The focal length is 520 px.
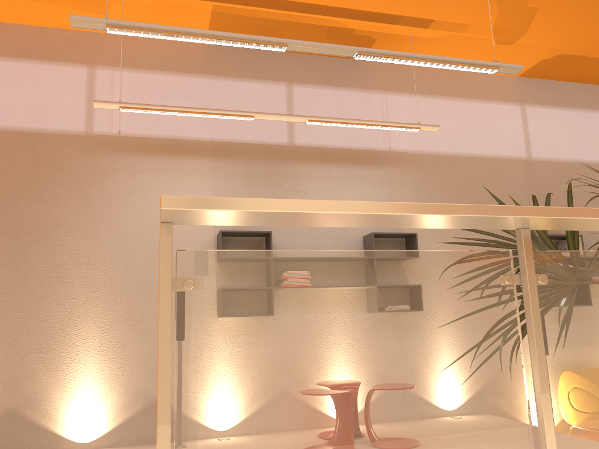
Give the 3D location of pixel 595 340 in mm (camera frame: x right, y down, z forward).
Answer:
(867, 341, 1521)

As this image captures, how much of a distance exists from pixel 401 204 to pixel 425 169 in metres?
4.69

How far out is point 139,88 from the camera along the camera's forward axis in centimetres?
508

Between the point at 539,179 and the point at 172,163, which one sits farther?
the point at 539,179

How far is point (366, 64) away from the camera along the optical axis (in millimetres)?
5811

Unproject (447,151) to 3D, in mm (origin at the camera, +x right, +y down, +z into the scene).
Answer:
(1678, -831, 5869)

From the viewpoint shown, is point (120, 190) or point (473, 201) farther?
point (473, 201)

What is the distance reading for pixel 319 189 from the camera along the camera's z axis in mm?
5371

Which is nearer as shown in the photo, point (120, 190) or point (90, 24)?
point (90, 24)

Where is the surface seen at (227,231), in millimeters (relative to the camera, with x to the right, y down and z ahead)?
(-660, 62, 4778)

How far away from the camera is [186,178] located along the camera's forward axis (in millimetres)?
5027

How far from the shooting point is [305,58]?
221 inches

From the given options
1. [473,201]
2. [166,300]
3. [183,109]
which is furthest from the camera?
[473,201]

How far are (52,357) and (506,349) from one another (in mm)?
4094

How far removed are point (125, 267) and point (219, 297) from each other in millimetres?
3734

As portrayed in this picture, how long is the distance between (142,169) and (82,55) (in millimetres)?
1250

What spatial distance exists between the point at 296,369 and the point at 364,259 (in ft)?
1.10

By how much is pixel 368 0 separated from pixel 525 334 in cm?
343

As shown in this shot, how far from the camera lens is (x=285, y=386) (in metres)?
1.26

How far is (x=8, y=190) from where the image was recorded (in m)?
4.59

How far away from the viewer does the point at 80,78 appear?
495 cm

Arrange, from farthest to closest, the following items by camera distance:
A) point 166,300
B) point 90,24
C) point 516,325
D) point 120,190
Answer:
point 120,190
point 90,24
point 516,325
point 166,300

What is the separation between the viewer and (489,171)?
19.6 ft
